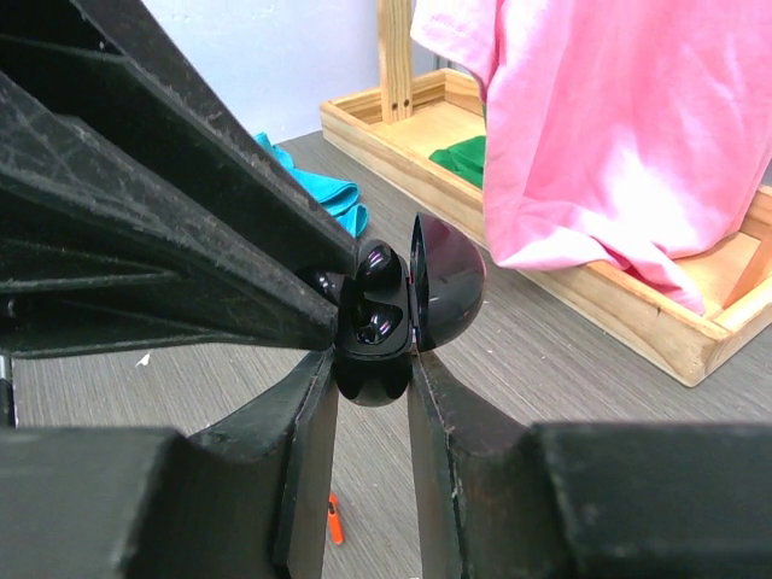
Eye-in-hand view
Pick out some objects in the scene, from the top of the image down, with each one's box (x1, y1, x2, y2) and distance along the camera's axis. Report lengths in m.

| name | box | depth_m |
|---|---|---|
| pink cloth | [413, 0, 772, 314] | 0.417 |
| wooden tray | [321, 70, 772, 386] | 0.429 |
| green cloth | [429, 135, 486, 188] | 0.589 |

